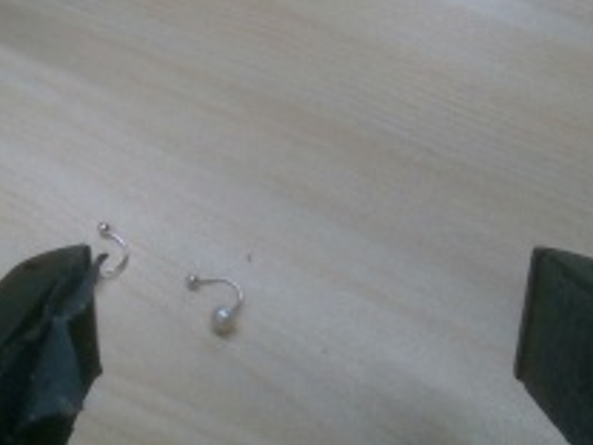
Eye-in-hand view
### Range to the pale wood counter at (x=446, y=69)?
About 17.5 cm

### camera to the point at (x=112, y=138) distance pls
About 16.6 cm

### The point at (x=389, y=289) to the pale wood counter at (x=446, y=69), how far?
About 6.8 cm

